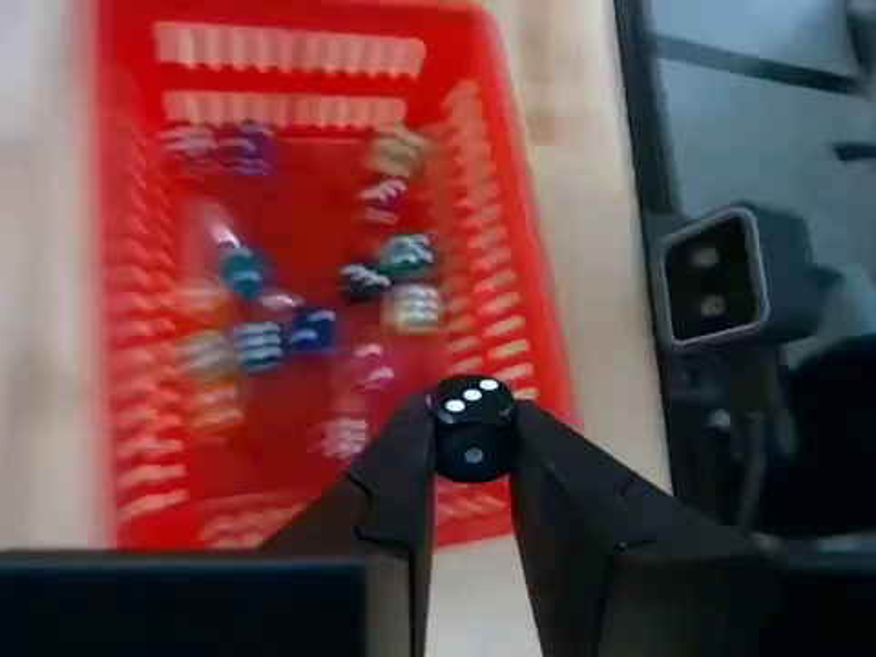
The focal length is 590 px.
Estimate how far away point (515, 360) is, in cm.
17.3
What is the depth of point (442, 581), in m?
0.19
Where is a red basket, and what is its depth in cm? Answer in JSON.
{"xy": [311, 274], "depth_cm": 20.1}
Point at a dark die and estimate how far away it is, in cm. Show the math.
Location: (475, 426)
Edges: (472, 375), (472, 482)
Span in the image = 482 - 375 = 107 px
Actual span ≈ 1.9 cm
Depth = focal length * actual span / span in the image = 590 * 1.9 / 107 = 10.5 cm
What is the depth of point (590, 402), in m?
0.23
